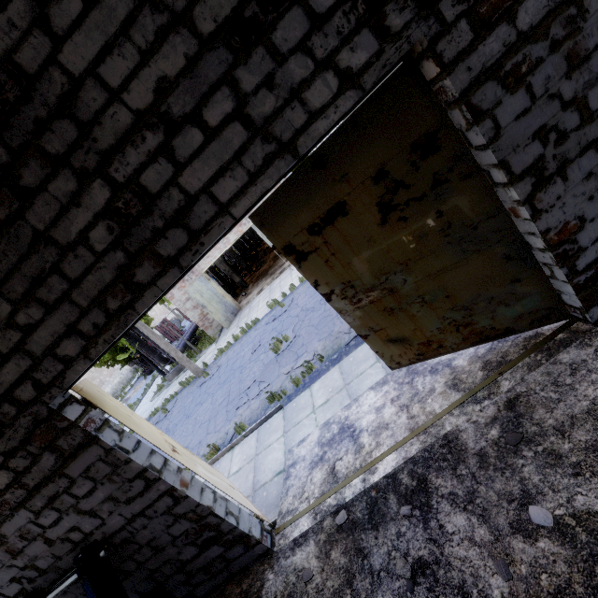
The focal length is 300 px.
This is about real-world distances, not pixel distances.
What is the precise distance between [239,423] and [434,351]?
20.8 feet

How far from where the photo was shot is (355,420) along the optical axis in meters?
5.87

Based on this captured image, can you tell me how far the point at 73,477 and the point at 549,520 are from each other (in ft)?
17.8

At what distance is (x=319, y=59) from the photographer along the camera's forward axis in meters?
2.63

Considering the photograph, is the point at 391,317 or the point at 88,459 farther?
the point at 391,317

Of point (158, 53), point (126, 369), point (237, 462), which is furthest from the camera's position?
point (126, 369)

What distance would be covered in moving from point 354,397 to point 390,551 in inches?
124

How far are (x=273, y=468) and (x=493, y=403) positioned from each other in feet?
16.2

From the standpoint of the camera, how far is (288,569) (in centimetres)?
430

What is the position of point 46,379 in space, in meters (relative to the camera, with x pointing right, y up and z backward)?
(-2.92, -0.94, -3.46)

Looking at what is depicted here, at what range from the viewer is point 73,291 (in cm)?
315

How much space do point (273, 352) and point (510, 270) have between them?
9.19 metres

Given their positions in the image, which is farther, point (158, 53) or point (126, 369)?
point (126, 369)

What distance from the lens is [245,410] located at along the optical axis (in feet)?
32.7

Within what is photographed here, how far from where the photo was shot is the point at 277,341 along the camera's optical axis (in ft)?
38.3

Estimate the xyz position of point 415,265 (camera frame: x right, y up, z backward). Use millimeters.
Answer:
(1655, 472, -4254)

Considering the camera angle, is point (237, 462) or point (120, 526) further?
point (237, 462)

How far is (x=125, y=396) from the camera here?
114 ft

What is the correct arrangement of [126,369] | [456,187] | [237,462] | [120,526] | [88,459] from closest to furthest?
[456,187], [88,459], [120,526], [237,462], [126,369]

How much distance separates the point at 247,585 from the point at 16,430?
13.0 ft

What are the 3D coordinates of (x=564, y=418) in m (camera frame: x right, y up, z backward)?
(2.91, -1.30, -3.27)

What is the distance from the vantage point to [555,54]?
2.74 meters

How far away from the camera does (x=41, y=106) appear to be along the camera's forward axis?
2.60 metres
